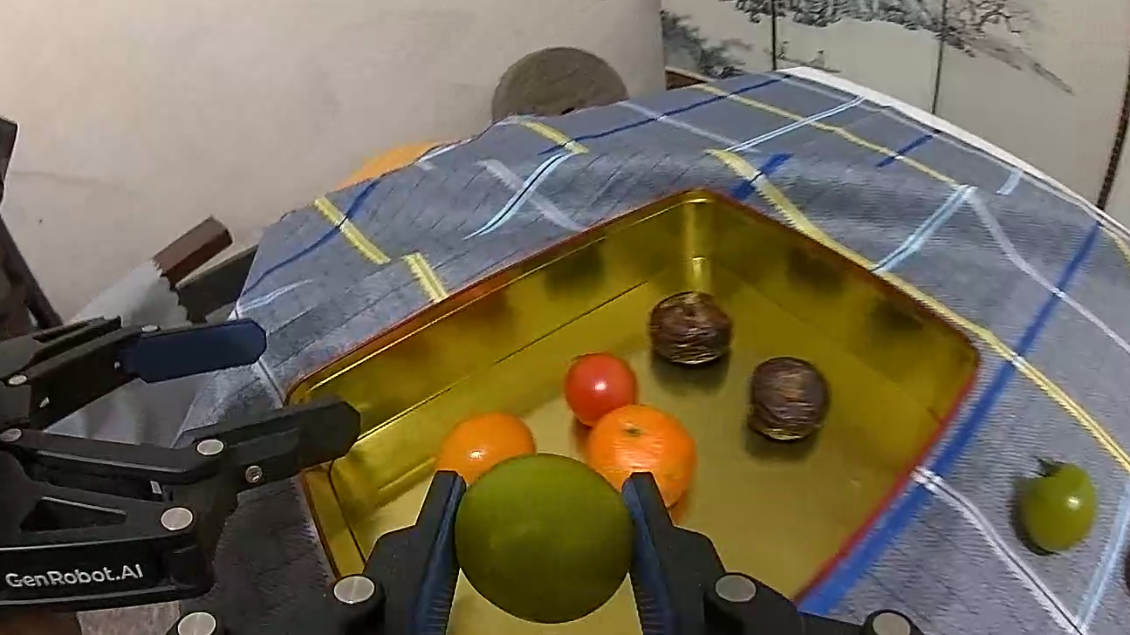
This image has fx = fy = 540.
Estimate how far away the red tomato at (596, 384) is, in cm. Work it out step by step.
True span ≈ 2.9 cm
Edges: (567, 401), (629, 366)
Span in pixels = √((629 - 567)² + (401 - 366)²) = 71 px
Distance from the camera = focal length · true span / span in pixels = 540 · 2.9 / 71 = 22.1 cm
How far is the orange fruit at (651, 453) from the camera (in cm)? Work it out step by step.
True span ≈ 3.9 cm
Edges: (590, 432), (693, 468)
Span in pixels = √((693 - 590)² + (468 - 432)²) = 109 px
Distance from the camera = focal length · true span / span in pixels = 540 · 3.9 / 109 = 19.3 cm
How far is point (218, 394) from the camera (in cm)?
26.1
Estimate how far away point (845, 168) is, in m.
0.298
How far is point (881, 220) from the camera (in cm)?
29.4
